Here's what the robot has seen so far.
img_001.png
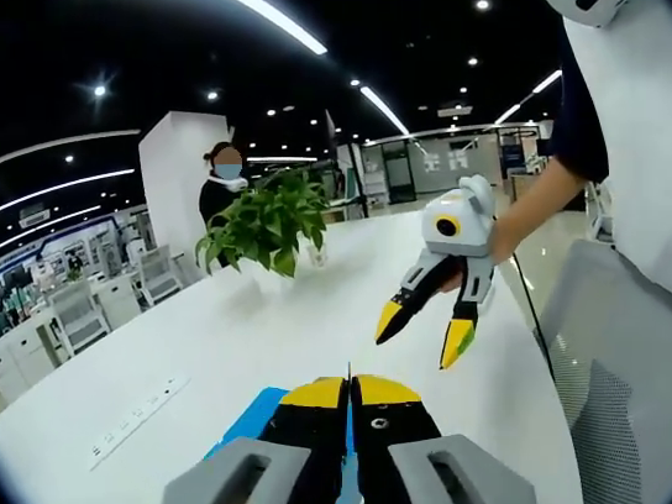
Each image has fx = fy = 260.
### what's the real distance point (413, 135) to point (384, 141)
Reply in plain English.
The distance is about 2 ft.

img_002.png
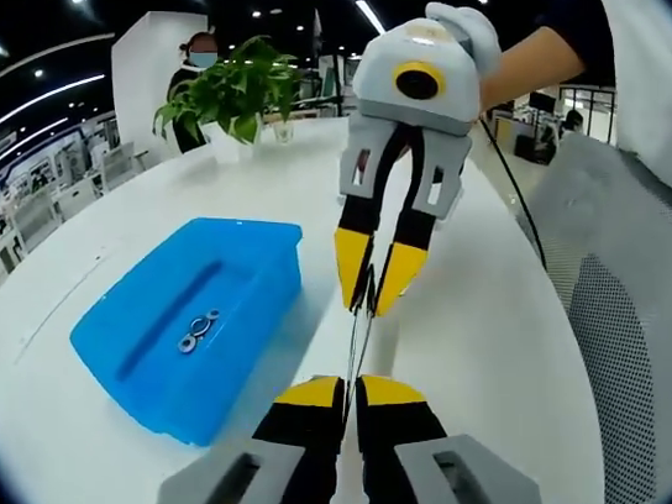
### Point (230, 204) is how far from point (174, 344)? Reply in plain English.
That's roughly 1 ft.

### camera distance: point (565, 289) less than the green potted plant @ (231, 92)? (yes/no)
Yes

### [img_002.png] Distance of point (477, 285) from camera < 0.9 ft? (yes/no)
Yes

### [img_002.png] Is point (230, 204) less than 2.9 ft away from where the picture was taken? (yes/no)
Yes

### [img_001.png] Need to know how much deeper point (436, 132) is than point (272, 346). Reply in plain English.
15 ft, approximately.

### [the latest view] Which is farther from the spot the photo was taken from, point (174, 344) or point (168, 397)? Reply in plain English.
Point (174, 344) is deeper.

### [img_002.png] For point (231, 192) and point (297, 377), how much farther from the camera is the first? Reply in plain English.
Looks like 1 ft.

